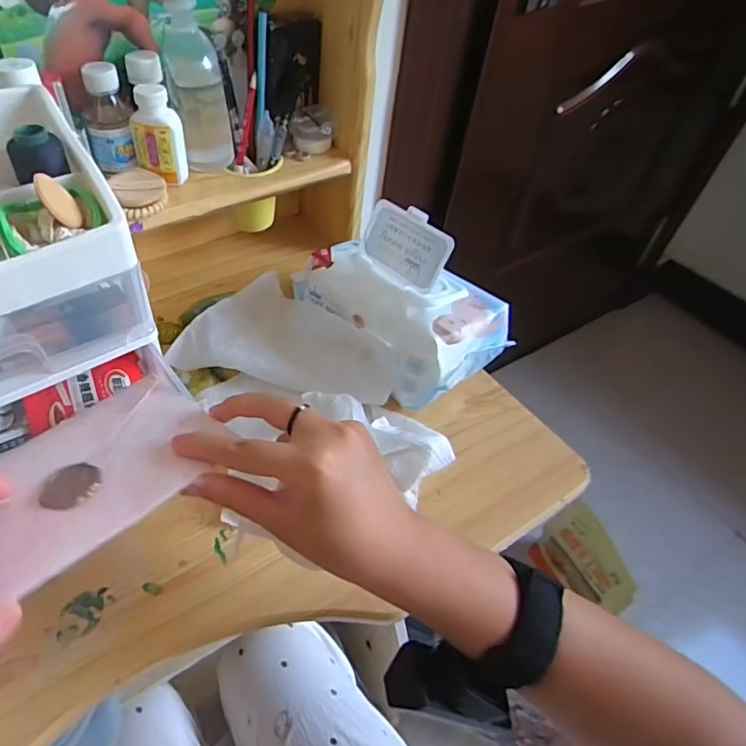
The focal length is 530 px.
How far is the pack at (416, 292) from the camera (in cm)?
47.3
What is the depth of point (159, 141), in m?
0.470
